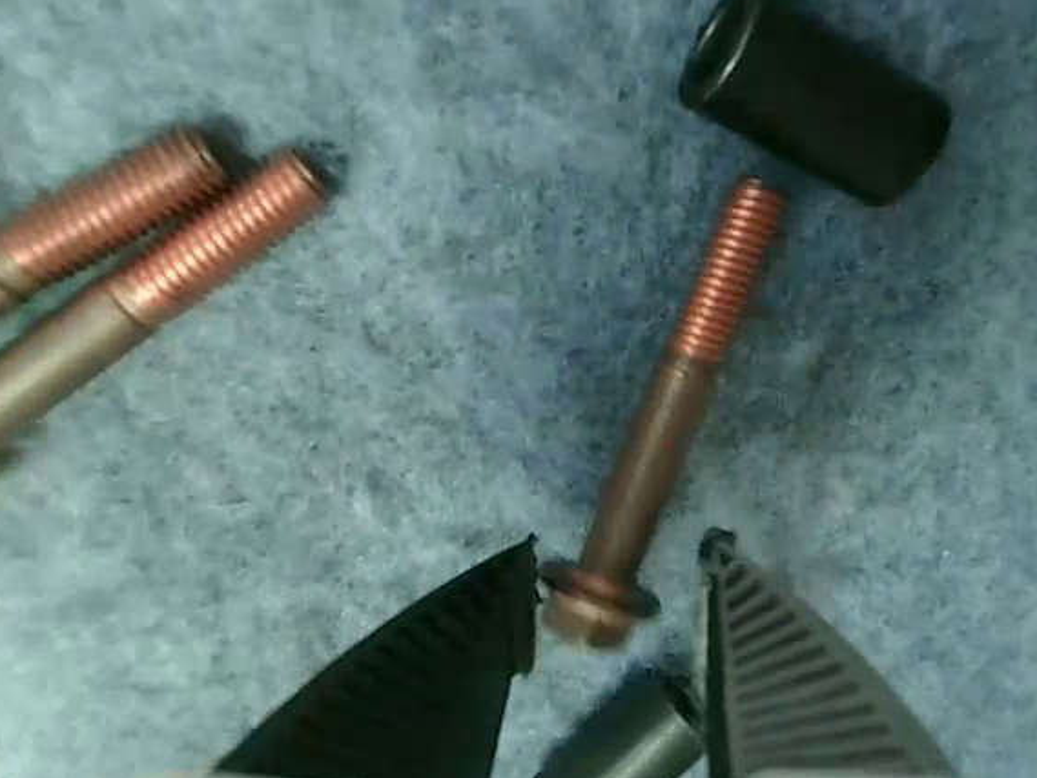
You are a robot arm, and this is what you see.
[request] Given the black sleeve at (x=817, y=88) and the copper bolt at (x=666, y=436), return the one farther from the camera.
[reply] The copper bolt is further.
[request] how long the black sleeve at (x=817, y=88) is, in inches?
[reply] I'd guess 1.4 inches.
